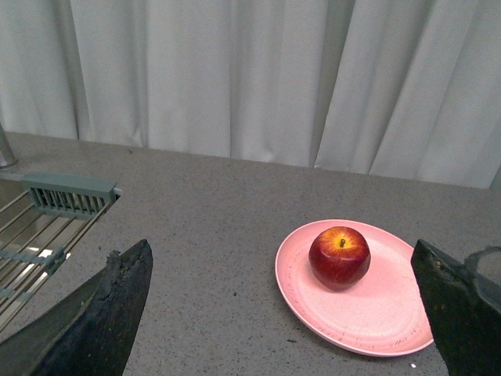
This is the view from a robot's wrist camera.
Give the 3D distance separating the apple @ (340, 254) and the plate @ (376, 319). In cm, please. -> about 9.6 centimeters
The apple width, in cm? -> about 8.4 centimeters
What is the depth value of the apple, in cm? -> about 39.8 centimeters
